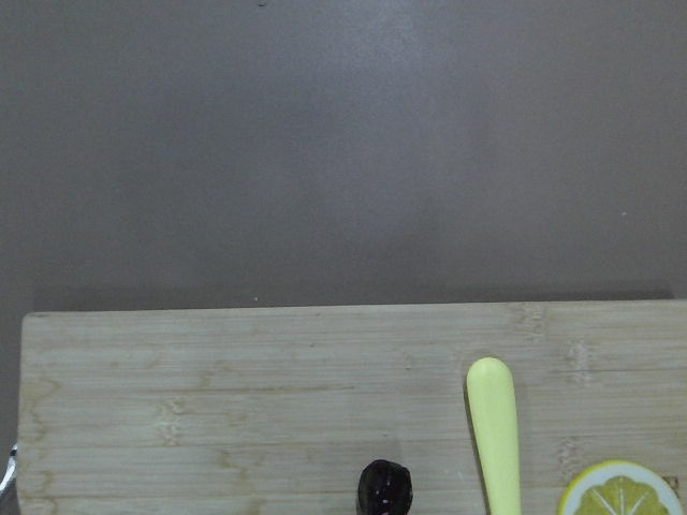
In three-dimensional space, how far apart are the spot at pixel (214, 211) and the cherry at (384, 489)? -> roughly 6.3 in
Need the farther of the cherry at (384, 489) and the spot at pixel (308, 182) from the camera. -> That would be the spot at pixel (308, 182).
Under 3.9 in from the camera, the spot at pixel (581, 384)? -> No.
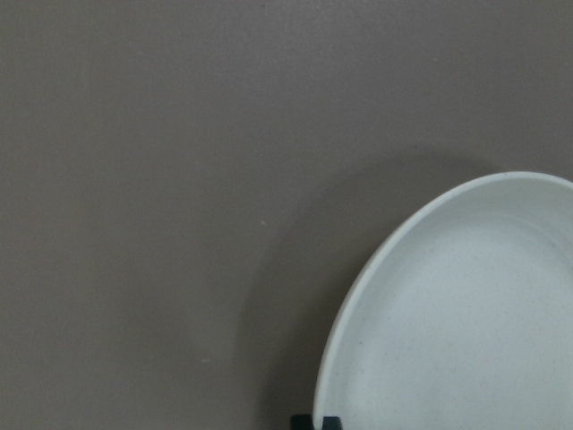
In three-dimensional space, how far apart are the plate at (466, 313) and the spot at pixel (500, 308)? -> roughly 0.8 in
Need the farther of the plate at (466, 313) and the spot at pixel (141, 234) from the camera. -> That would be the plate at (466, 313).
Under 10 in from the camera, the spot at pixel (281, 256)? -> Yes.
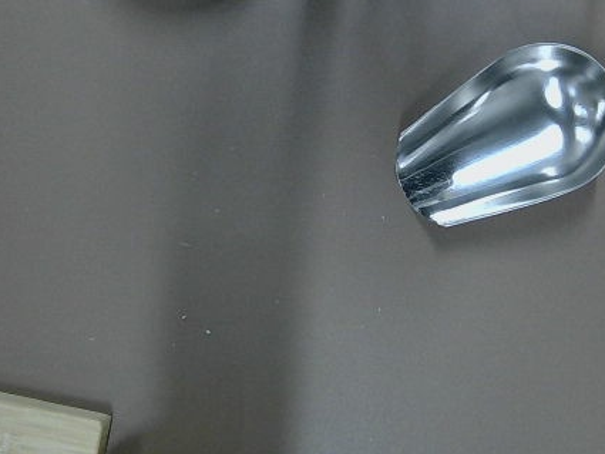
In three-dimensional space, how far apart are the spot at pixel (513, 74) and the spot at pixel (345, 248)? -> roughly 6.4 in
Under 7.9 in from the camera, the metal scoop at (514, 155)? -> No.
